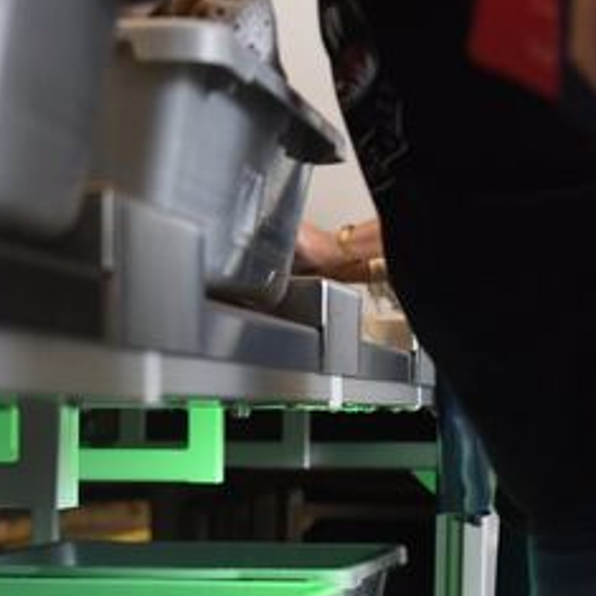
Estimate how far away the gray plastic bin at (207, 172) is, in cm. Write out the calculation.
Endpoints: (116, 34), (301, 223)
Real size ≈ 18.4 cm
Apparent size = √((301 − 116)² + (223 − 34)²) = 264 px
Focal length ≈ 2200 px
Depth = focal length × real size ÷ apparent size = 2200 × 18.4 ÷ 264 = 153.3 cm
